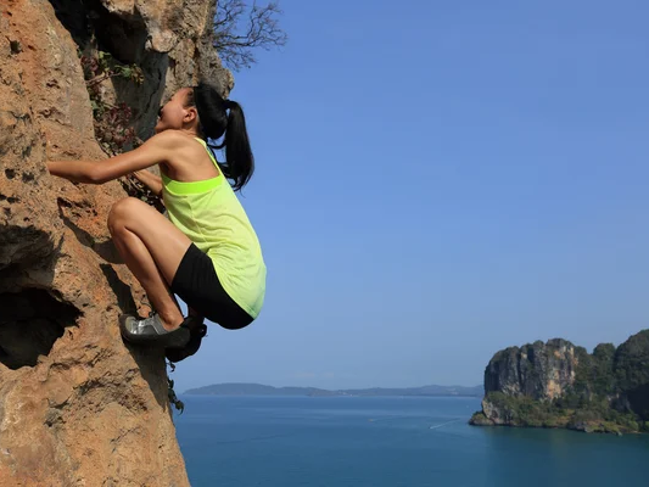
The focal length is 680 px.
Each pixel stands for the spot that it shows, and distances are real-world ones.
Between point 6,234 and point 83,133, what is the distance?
5.93 feet

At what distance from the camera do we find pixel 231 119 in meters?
3.97

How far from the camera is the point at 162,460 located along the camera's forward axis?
341 cm

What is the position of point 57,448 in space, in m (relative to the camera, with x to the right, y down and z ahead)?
(-1.11, 0.86, 2.85)

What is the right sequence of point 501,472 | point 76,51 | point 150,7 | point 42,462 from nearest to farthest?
1. point 42,462
2. point 76,51
3. point 150,7
4. point 501,472

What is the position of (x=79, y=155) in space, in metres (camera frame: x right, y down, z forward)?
(-1.38, -0.50, 3.84)

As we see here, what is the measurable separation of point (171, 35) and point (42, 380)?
3789mm

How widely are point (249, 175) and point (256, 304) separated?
883 millimetres

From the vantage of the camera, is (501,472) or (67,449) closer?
(67,449)

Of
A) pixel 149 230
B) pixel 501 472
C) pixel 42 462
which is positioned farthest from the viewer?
pixel 501 472

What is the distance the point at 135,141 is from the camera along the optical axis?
5.66m

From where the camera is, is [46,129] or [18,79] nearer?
[18,79]

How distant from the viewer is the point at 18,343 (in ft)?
10.5

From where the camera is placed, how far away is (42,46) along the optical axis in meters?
4.04

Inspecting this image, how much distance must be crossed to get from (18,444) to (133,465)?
2.10ft

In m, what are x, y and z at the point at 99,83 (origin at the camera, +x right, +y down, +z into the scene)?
(-1.78, -1.26, 5.39)

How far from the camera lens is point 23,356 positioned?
316cm

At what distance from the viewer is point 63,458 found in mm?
2860

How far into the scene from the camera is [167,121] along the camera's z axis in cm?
386

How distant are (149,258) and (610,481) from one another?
68723 mm

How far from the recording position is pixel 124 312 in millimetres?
3490

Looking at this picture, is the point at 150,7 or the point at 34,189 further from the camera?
the point at 150,7

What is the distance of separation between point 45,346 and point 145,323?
47 cm
